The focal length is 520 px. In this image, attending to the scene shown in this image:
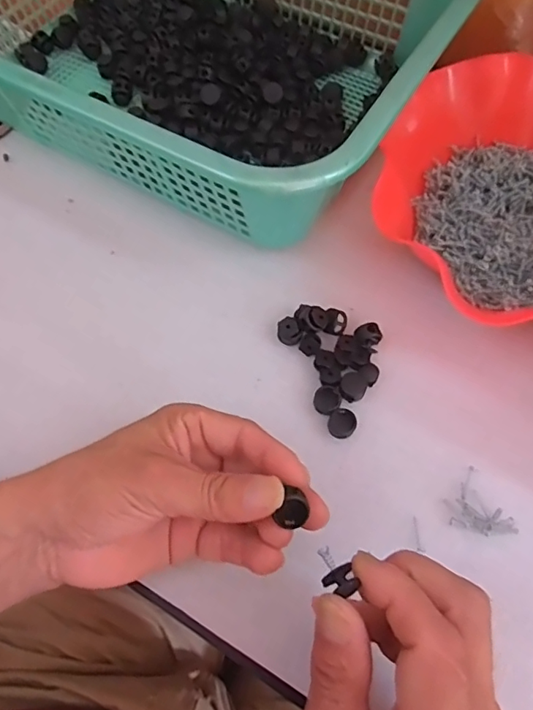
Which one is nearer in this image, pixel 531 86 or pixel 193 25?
pixel 531 86

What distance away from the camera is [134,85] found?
1.413 feet

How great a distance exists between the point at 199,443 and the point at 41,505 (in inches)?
3.06

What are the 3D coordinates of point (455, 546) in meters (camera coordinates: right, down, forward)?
(0.106, 0.108, 0.292)

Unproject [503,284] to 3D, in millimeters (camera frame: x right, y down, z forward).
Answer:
(157, -47, 341)

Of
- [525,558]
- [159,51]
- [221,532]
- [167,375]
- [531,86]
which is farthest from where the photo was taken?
[159,51]

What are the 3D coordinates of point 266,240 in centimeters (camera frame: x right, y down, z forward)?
(0.0, -8.0, 36.0)

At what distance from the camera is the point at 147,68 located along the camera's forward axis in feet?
1.433

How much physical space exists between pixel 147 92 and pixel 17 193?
0.134 m

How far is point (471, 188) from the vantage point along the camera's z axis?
1.231ft

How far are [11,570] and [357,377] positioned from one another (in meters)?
0.215

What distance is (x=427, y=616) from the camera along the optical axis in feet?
0.607

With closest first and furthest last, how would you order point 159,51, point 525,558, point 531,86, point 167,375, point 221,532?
point 221,532 < point 525,558 < point 167,375 < point 531,86 < point 159,51

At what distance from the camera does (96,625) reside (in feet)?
1.318

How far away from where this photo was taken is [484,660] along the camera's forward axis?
0.629ft

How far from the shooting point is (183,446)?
10.15 inches

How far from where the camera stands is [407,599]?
19.1 cm

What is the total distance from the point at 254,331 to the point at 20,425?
0.173 meters

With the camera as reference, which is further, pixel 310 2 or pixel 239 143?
pixel 310 2

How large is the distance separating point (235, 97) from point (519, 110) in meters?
0.220

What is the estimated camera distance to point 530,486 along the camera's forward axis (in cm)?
30.6

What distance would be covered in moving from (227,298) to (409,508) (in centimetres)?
18.0

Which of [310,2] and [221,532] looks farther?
[310,2]
